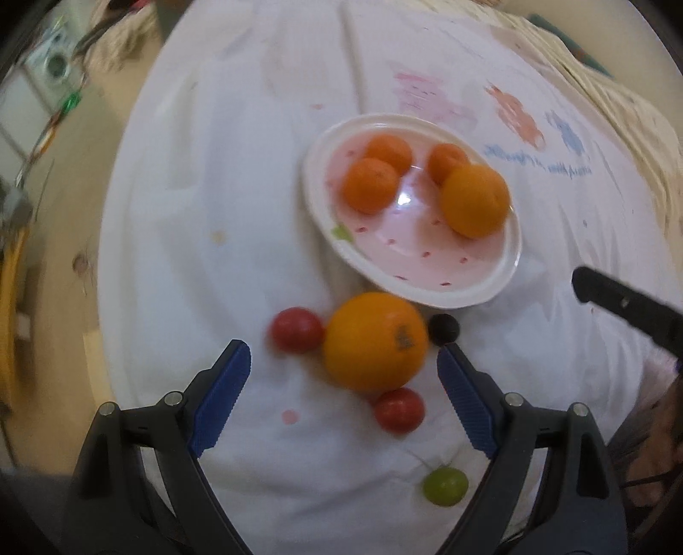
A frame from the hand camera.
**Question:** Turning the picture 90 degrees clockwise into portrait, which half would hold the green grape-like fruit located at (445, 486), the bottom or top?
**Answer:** Bottom.

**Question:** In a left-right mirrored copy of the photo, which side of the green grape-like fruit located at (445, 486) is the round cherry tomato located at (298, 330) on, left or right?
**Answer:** Right.

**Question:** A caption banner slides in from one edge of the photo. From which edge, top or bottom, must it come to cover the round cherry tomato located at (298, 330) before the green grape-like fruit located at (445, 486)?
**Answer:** Top.

